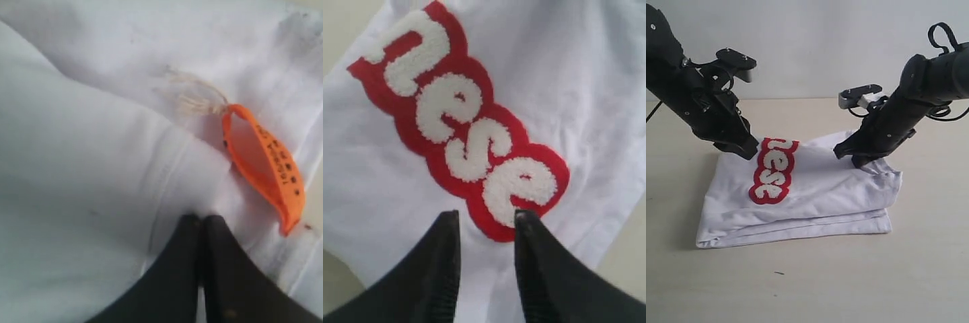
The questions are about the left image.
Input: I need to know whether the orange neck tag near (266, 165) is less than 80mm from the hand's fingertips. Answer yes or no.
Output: yes
